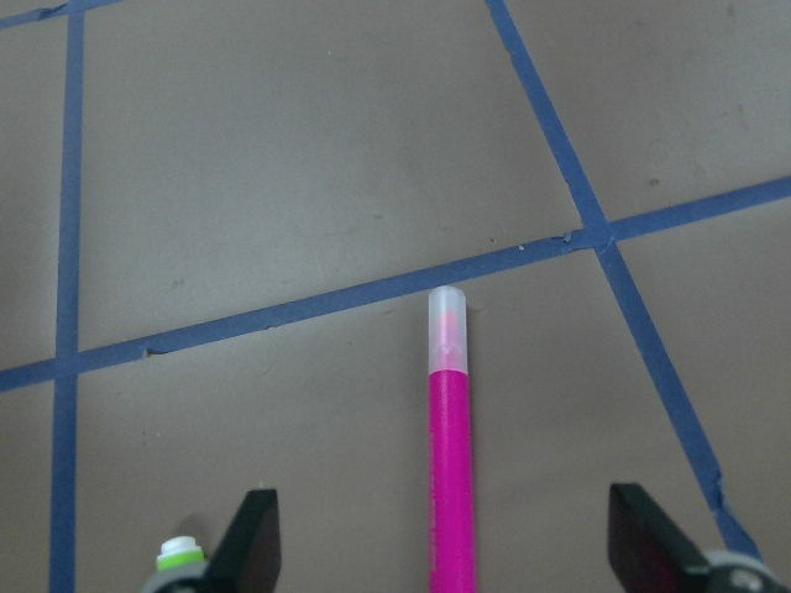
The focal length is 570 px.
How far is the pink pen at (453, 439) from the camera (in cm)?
21.4
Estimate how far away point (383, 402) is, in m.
0.231
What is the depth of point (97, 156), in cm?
30.1
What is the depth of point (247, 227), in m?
0.273
